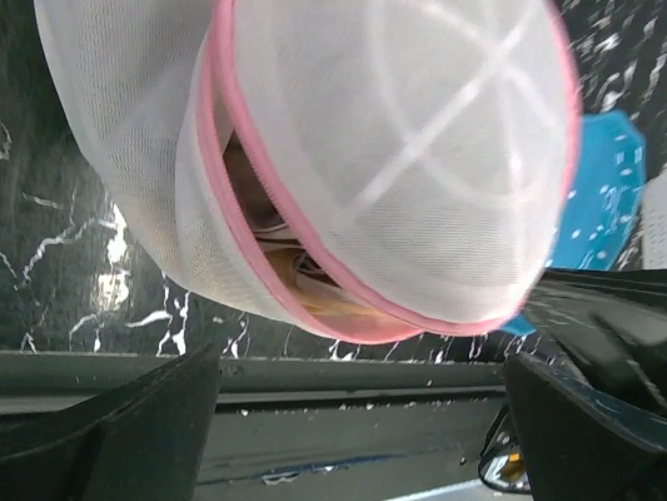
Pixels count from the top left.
> Are you pointing at the laundry bag seen at (342,163) closely enough that the miss is under 3 cm?
No
> The laundry bag seen at (342,163): still ahead of the fingertips after they advance 5 cm in the direction they face?
No
